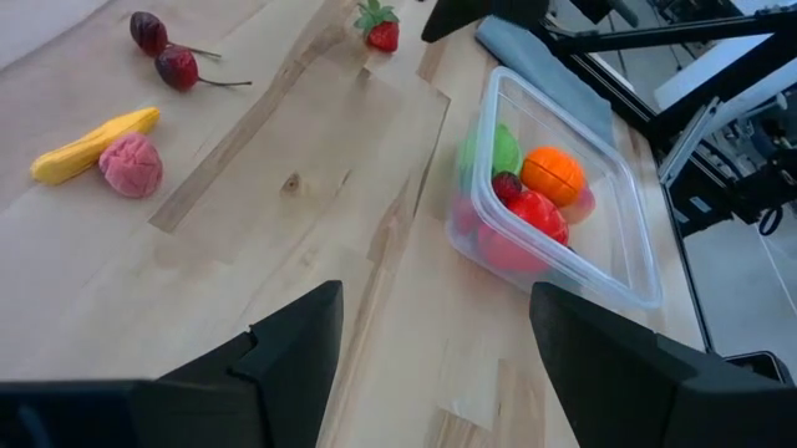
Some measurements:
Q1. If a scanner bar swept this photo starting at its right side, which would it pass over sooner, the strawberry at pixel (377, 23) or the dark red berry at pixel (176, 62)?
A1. the strawberry

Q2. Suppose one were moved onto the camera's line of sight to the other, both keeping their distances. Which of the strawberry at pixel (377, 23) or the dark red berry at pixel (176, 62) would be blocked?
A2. the strawberry

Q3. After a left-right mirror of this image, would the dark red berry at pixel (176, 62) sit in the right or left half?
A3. right

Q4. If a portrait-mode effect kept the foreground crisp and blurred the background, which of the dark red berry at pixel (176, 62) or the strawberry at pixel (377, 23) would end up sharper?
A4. the dark red berry

